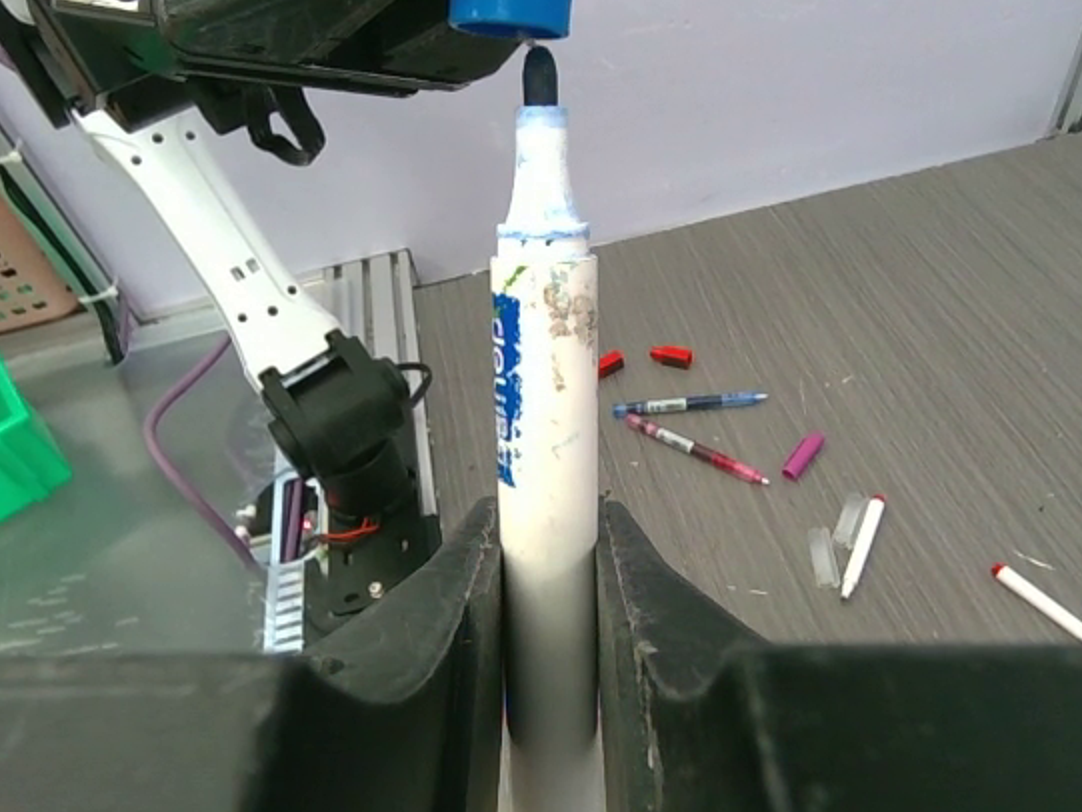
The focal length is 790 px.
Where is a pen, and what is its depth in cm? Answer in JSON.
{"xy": [547, 407], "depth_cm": 10.7}
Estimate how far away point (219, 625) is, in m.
0.546
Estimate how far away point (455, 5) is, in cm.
9.7
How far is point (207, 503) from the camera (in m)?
0.623
